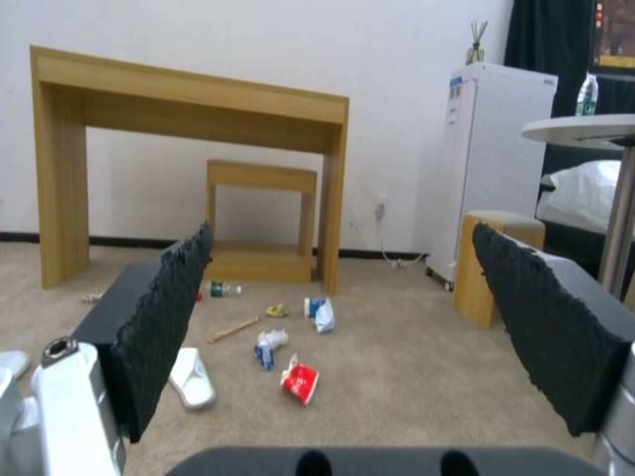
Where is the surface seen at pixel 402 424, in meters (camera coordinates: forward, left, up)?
(0.906, -0.237, -0.402)

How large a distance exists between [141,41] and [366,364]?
188.5 centimetres

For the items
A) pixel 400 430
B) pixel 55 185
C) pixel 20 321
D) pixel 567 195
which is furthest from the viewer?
pixel 567 195

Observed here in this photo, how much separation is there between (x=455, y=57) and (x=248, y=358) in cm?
217.6

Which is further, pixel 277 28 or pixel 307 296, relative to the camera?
pixel 277 28

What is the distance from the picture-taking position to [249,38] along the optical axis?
2.015 m

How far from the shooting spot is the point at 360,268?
2.145m

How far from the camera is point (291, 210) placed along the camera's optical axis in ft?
7.285

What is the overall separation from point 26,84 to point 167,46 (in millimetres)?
771

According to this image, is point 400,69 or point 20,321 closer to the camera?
point 20,321

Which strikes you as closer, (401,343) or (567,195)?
(401,343)

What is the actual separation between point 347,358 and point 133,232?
1576mm

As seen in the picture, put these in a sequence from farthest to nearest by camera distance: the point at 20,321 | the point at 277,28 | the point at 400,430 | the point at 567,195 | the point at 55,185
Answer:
the point at 567,195 > the point at 277,28 > the point at 55,185 > the point at 20,321 > the point at 400,430

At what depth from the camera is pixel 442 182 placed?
6.629 feet

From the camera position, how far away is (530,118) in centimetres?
184.4

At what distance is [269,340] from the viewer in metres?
1.130

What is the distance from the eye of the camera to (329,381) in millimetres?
1044

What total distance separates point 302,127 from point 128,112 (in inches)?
36.54

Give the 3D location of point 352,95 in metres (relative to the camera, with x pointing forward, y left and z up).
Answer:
(2.203, -0.227, 0.730)

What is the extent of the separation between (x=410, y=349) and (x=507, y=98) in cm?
127.7

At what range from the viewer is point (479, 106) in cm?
178.8

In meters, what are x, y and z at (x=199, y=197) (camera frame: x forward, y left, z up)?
(2.075, 0.779, 0.192)

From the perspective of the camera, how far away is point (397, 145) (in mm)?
2327
